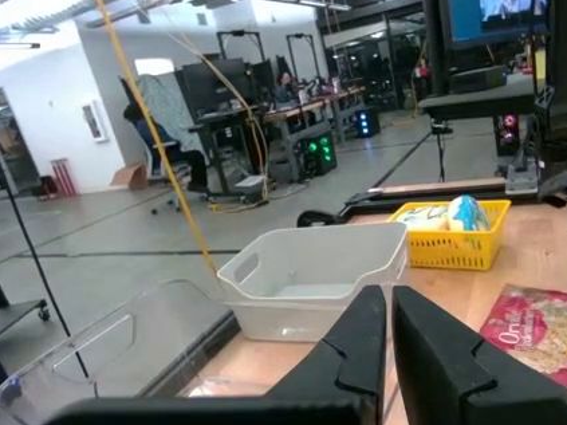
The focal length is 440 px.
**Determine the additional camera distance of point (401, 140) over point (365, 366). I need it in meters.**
Roughly 5.20 m.

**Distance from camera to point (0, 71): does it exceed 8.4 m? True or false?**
False.

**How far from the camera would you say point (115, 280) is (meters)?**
Roughly 3.22 m.

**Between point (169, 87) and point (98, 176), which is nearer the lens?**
Point (169, 87).

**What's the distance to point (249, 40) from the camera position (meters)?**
Roughly 5.38 m.

